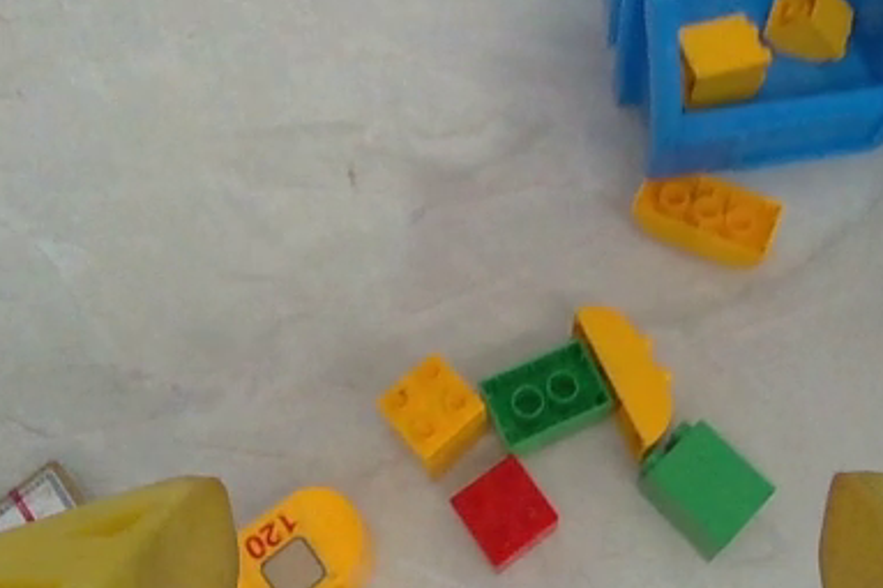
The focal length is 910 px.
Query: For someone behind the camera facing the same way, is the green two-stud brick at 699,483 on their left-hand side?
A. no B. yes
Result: A
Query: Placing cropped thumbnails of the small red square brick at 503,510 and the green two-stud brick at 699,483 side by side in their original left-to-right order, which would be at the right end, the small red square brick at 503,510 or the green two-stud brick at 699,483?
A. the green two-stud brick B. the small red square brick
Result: A
